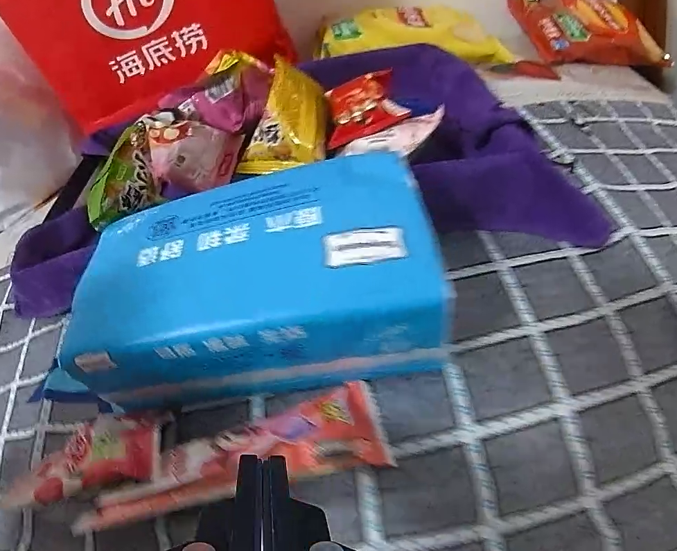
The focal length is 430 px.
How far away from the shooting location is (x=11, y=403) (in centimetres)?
20.3

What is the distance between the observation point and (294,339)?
0.475 feet

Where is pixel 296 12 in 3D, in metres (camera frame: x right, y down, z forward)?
(-0.031, -0.301, 0.420)

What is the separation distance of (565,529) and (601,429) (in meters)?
0.044

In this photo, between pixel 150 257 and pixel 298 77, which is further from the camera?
pixel 298 77

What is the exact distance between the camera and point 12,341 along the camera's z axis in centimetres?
24.3

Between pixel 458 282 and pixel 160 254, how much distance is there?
136mm

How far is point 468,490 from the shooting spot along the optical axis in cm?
13.8

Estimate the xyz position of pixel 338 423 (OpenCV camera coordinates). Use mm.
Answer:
(1, 57, 161)

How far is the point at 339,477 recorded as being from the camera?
0.490 ft

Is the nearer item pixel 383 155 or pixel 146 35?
pixel 383 155

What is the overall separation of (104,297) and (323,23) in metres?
0.383

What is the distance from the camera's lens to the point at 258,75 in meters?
0.298

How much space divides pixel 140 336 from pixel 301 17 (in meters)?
0.427

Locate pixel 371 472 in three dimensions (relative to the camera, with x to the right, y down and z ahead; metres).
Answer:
(0.014, 0.073, 0.149)

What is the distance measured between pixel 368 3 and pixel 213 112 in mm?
255

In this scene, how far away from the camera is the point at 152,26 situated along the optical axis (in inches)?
12.30

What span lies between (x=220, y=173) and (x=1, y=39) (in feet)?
1.238

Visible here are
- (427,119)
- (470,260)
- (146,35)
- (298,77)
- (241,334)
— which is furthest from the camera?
(146,35)

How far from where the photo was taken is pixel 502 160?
7.91 inches

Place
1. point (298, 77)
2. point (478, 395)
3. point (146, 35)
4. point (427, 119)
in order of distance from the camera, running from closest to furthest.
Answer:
point (478, 395)
point (427, 119)
point (298, 77)
point (146, 35)

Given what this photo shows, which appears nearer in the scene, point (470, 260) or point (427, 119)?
point (470, 260)

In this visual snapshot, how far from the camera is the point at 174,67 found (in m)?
0.346
